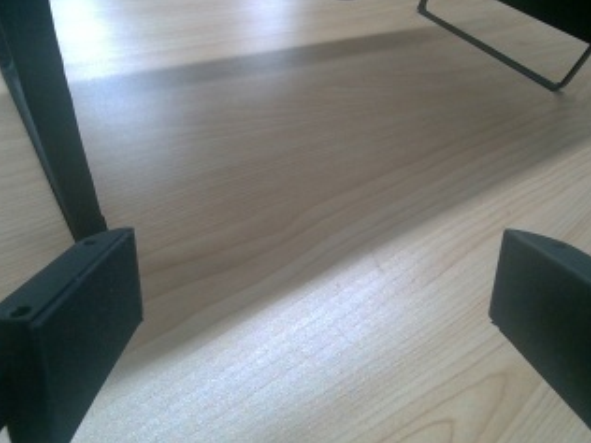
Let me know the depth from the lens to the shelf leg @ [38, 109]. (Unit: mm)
119 mm

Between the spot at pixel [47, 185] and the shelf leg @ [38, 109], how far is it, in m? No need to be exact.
0.10 m

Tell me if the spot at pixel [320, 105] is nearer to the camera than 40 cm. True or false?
True

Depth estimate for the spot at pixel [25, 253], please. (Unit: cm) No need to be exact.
17 cm

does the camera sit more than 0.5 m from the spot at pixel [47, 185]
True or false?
False

